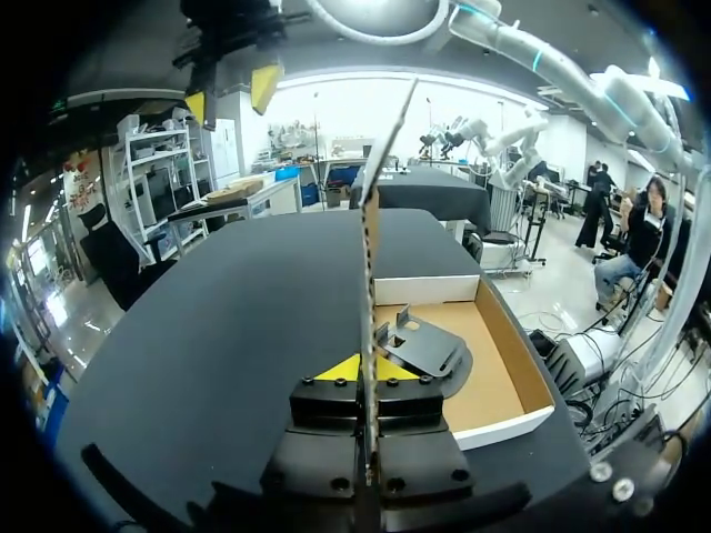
Can you tell me which is farther away, the tray @ 506,426 or the stand @ 428,348?
the stand
Depth estimate for the spot at pixel 531,214, please.
about 163.4 cm
How far off is the spot at pixel 523,143 from whoever took this picture?
about 115.9 cm
